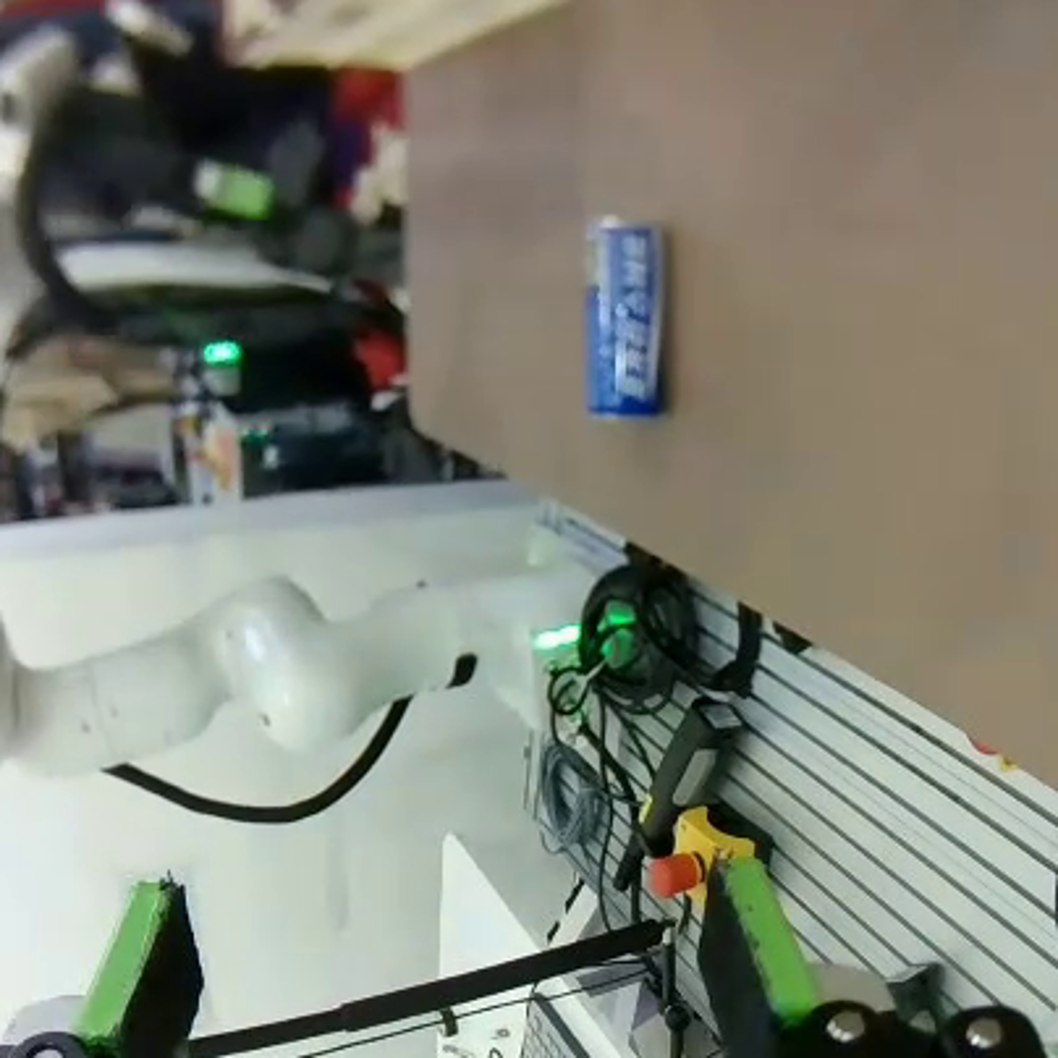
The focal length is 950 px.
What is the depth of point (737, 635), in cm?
75.0
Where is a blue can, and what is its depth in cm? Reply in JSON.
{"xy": [627, 250], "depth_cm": 58.5}
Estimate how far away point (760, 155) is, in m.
0.486
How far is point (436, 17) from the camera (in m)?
0.678
